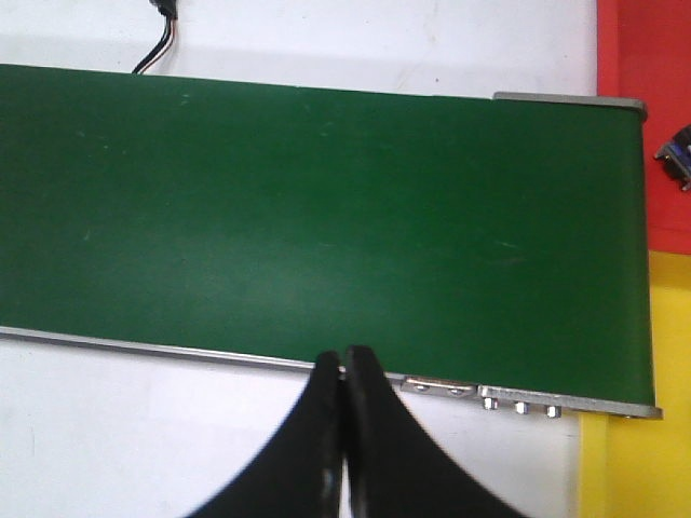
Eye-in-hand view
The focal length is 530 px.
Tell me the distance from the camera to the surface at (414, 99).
28.9 cm

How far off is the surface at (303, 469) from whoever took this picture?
7.1 cm

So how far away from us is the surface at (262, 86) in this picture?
29.7 cm

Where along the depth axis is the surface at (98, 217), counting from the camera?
27.9 cm

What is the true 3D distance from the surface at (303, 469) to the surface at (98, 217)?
24.5 cm

